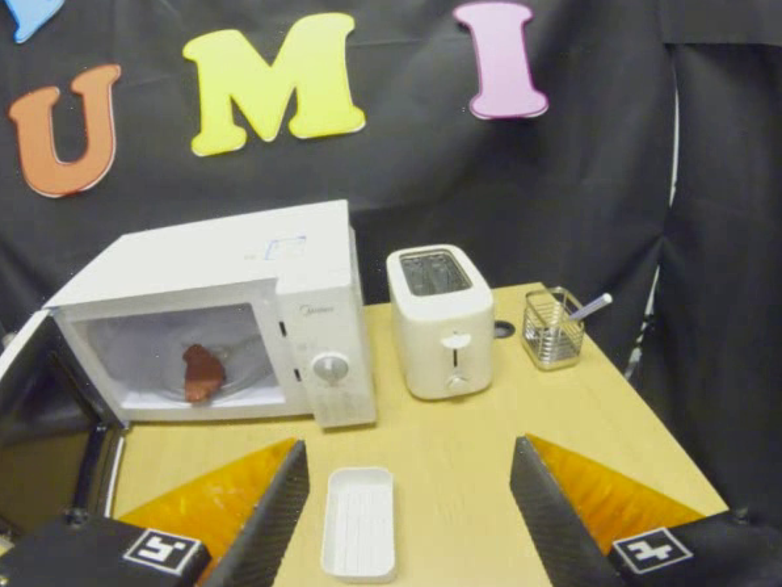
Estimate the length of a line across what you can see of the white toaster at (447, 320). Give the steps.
True size ≈ 12.2 cm
Edge pixels: (398, 328), (494, 314)
Size in the image = √((494 - 398)² + (328 - 314)²) = 97 px
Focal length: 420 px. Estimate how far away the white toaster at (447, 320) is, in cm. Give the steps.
Distance from the camera = focal length × true size / size in the image = 420 × 12.2 / 97 = 52.8 cm
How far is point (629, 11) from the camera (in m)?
0.644
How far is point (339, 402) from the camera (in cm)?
49.0
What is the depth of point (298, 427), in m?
0.530
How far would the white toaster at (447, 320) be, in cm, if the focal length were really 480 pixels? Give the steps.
Distance from the camera = focal length × true size / size in the image = 480 × 12.2 / 97 = 60.4 cm
